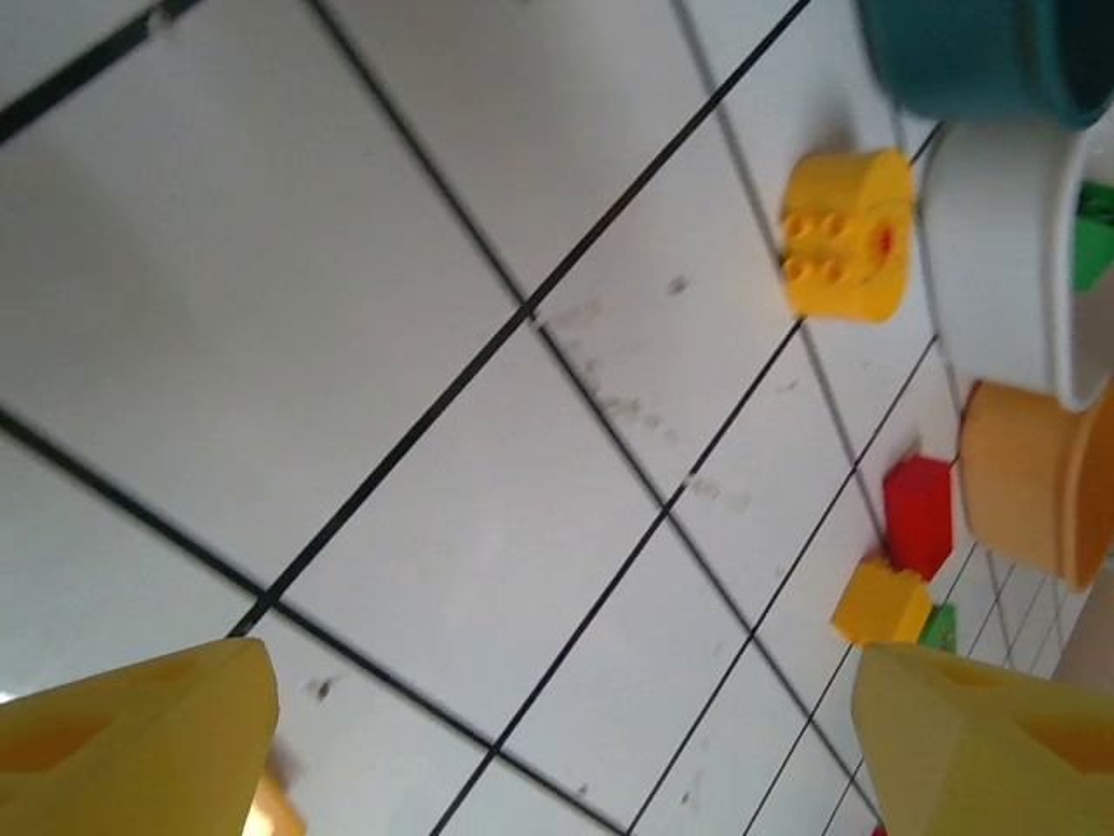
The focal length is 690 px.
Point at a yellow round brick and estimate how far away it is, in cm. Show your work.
Location: (848, 232)
Edges: (846, 152), (846, 319)
Size in pixels = 319 - 152 = 167 px
Physical size: about 6.0 cm
Distance = focal length * physical size / size in pixels = 690 * 6.0 / 167 = 24.8 cm
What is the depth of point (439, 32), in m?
0.160
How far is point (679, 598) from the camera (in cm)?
26.9
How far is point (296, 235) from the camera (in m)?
0.150
